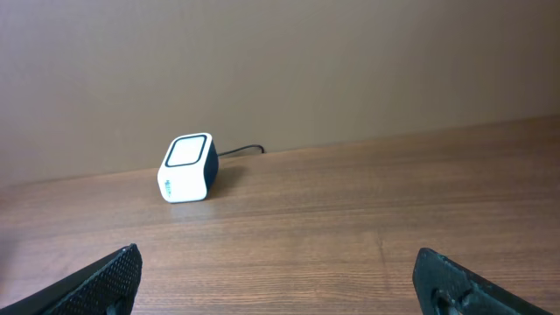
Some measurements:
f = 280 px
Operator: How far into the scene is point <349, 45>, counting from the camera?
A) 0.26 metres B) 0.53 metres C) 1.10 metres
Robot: B
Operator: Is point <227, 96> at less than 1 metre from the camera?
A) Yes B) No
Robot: A
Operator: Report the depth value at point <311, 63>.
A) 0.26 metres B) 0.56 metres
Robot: B
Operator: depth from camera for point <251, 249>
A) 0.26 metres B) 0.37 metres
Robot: B
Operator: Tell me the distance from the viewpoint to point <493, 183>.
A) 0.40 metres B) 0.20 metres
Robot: A
